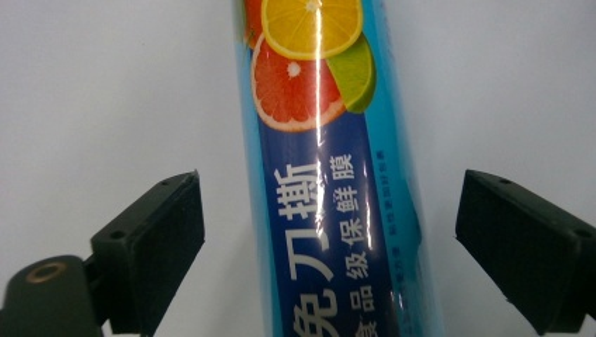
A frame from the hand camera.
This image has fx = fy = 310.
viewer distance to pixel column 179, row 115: 15.6 centimeters
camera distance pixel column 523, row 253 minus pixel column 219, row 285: -7.7 centimeters
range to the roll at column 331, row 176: 8.1 centimeters
